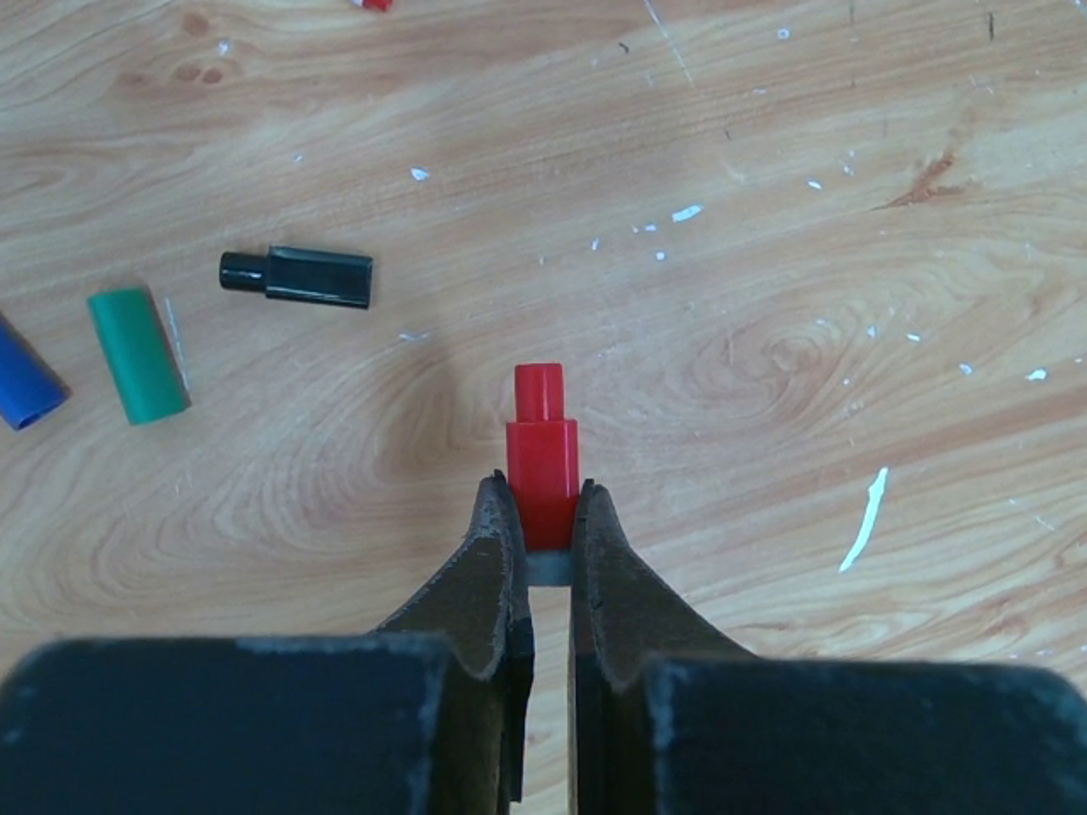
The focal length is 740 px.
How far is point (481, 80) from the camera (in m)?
0.180
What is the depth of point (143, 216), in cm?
16.9
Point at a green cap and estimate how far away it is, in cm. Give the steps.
Pixel: (126, 318)
Edges: (115, 291), (160, 419)
Apparent size = sqrt((160 - 115)^2 + (419 - 291)^2) = 136 px
Real size: about 3.0 cm
Distance = focal length * real size / apparent size = 740 * 3.0 / 136 = 16.3 cm
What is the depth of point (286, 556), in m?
0.186
